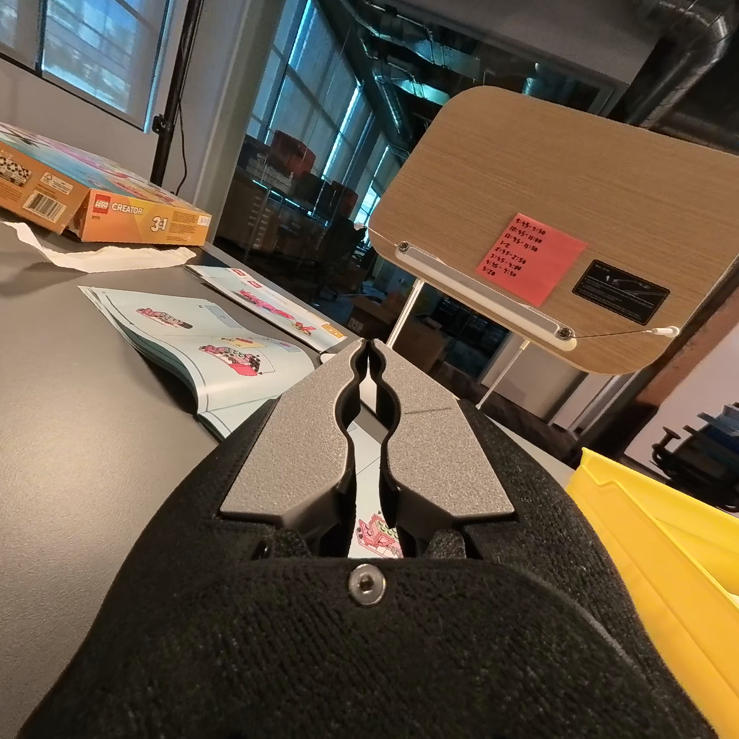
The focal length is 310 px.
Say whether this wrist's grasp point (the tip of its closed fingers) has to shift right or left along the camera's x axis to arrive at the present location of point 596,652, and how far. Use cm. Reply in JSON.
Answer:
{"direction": "right", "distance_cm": 3.2}

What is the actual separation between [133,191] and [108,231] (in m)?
0.079

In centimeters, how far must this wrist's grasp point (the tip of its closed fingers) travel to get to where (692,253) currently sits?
33.9

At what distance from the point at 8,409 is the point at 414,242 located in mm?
360

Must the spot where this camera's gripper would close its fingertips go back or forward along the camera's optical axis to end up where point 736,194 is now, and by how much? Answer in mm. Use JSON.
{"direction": "forward", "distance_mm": 128}

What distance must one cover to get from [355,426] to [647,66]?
3.305 meters

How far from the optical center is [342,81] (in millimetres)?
4189

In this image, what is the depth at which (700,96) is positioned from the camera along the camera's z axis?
224.4cm

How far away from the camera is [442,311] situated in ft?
14.197

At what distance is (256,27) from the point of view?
2654 millimetres

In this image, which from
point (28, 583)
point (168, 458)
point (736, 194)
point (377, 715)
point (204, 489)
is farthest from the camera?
point (736, 194)

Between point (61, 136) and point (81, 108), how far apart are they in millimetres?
261

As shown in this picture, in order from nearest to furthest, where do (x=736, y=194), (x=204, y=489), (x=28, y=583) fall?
(x=204, y=489)
(x=28, y=583)
(x=736, y=194)

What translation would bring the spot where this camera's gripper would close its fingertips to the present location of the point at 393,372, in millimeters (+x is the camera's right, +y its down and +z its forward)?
(9, 14, -44)

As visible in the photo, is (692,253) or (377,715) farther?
(692,253)

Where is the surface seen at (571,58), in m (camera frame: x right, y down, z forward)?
(1.320, -2.034, 2.027)

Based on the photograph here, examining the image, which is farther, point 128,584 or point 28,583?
point 28,583

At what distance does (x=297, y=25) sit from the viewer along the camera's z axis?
327.6 centimetres

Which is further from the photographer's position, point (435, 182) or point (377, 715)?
point (435, 182)

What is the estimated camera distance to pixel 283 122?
3712mm

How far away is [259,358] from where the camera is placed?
27.1 centimetres

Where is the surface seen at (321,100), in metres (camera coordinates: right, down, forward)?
(-0.631, -3.517, 4.050)

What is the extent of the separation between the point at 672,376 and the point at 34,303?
3.074 meters

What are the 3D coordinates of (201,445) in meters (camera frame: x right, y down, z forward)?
(-0.105, 0.047, 0.193)

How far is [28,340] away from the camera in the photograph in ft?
0.654

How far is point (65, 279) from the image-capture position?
0.911ft

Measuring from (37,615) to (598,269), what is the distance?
0.433m
